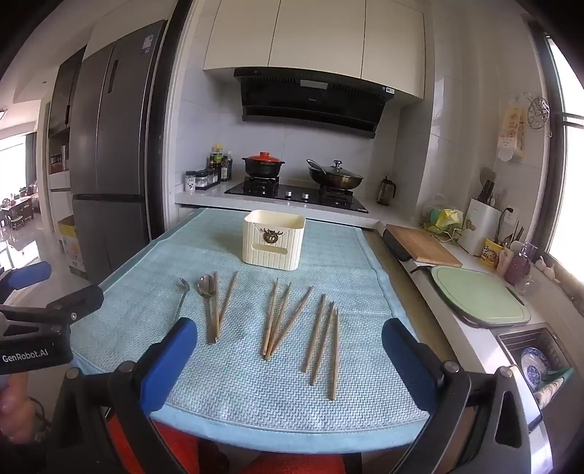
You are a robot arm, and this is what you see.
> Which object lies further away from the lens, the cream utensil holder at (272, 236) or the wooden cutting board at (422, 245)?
wooden cutting board
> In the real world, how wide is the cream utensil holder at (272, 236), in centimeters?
16
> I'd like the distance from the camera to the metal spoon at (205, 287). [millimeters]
487
